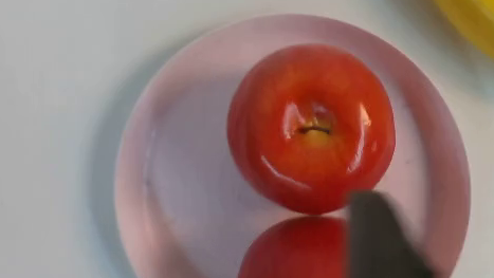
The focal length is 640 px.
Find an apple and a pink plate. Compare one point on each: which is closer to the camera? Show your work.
Apple: pixel (311, 125), depth ≈ 27.9 cm
Pink plate: pixel (191, 217), depth ≈ 35.5 cm
Compare the depths: 27.9 < 35.5
Answer: apple
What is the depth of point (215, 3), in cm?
36.5
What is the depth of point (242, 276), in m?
0.292
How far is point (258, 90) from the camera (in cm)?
28.6
